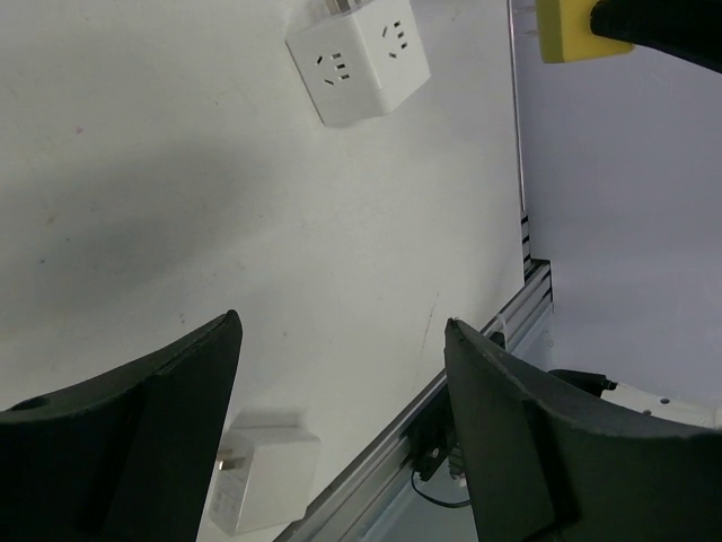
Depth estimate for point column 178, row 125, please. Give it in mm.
That's 230 millimetres.
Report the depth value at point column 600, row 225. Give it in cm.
60.2 centimetres.
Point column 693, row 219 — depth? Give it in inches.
20.8 inches or so.
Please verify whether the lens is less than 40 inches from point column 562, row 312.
Yes
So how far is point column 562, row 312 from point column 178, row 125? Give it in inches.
Somewhere around 25.1 inches.
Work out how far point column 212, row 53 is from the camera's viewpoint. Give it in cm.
24.0 centimetres, roughly.
